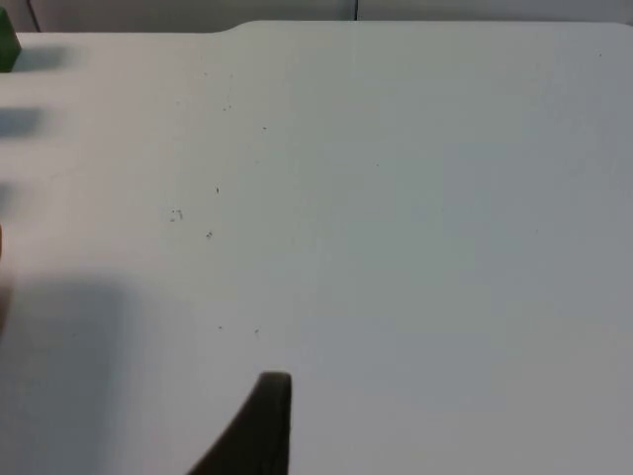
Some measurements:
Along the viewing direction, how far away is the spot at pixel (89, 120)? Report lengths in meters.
0.61 meters
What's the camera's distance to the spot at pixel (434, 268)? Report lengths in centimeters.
49 centimeters
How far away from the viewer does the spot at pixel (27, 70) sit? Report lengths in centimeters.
66 centimeters
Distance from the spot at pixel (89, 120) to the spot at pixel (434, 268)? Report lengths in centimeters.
37 centimeters
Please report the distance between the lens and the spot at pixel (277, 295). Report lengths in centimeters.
47 centimeters
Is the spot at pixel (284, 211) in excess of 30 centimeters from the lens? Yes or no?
yes
